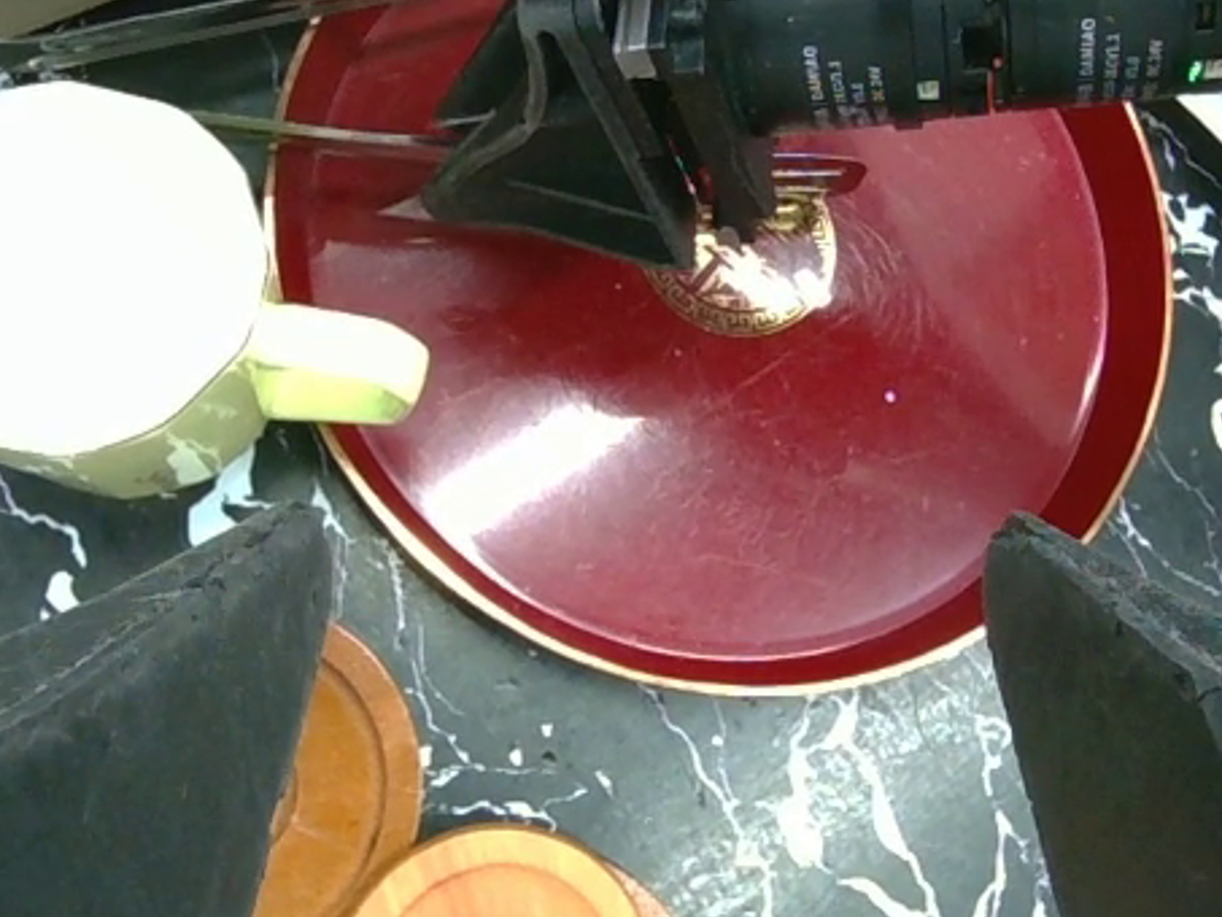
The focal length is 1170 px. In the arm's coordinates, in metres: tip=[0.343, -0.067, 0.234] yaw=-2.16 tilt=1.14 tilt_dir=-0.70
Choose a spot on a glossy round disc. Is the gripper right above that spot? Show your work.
Glossy round disc: pixel (710, 465)
Spot straight below the gripper: (506, 618)
Error right in the picture ≈ 0.066 m
Error up in the picture ≈ 0.051 m
Picture right, in the arm's axes = (cos(yaw), sin(yaw)) = (cos(-2.16), sin(-2.16)) = (-0.556, -0.831)
Picture up, in the arm's axes = (-sin(yaw), cos(yaw)) = (0.831, -0.556)
Move = error right · picture right + error up · picture up = 0.066 · (-0.556, -0.831) + 0.051 · (0.831, -0.556) = (0.006, -0.083) m
Target = tip + move = (0.343, -0.067) + (0.006, -0.083) = (0.349, -0.150) m
Length of the move = √(0.006² + (-0.083)²) = 0.083 m
Lined up (within 0.02 m)? 0.083 ≥ 0.02, so no
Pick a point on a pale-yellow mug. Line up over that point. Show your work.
Pale-yellow mug: pixel (82, 343)
Spot straight below the gripper: (506, 618)
Error right in the picture ≈ -0.098 m
Error up in the picture ≈ 0.050 m
Picture right, in the arm's axes = (cos(yaw), sin(yaw)) = (cos(-2.16), sin(-2.16)) = (-0.556, -0.831)
Picture up, in the arm's axes = (-sin(yaw), cos(yaw)) = (0.831, -0.556)
Move = error right · picture right + error up · picture up = -0.098 · (-0.556, -0.831) + 0.050 · (0.831, -0.556) = (0.096, 0.054) m
Target = tip + move = (0.343, -0.067) + (0.096, 0.054) = (0.439, -0.013) m
Length of the move = √(0.096² + 0.054²) = 0.110 m
Lined up already (within 0.02 m)? 0.110 ≥ 0.02, so no
